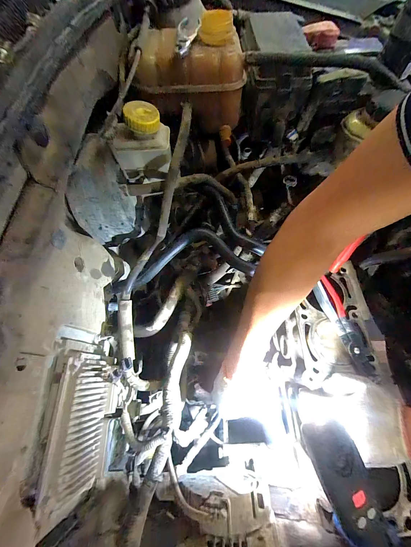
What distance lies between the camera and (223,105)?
1.336 feet

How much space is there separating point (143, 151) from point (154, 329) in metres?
0.330

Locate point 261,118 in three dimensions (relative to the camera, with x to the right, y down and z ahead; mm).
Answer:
(116, -322, 456)

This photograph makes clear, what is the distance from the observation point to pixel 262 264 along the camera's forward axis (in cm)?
30.9

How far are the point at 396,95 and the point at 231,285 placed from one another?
0.462m

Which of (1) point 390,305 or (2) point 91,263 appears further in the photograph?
(1) point 390,305

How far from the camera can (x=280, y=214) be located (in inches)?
19.72

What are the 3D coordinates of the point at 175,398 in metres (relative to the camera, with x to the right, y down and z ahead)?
(-0.051, 0.210, 0.383)

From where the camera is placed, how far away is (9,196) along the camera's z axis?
0.638ft

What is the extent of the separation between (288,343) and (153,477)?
0.310 meters

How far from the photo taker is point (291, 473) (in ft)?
1.286

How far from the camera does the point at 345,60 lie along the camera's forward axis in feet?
1.278

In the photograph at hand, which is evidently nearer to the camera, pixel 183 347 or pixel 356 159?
pixel 356 159

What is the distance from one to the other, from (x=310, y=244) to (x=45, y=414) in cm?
40.2

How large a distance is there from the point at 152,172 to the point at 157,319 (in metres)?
0.280

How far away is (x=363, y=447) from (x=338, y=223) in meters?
0.316

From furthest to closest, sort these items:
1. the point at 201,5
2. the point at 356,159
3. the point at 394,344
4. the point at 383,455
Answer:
the point at 394,344 > the point at 201,5 > the point at 383,455 > the point at 356,159

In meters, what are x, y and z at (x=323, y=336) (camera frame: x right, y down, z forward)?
(0.220, 0.117, 0.417)

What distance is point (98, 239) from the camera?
1.440 ft

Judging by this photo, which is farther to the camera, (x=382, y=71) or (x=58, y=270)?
(x=382, y=71)

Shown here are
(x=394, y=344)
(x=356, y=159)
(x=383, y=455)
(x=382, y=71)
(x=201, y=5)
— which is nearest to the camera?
(x=356, y=159)

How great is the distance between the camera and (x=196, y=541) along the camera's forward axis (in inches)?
10.61

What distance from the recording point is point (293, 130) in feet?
1.554
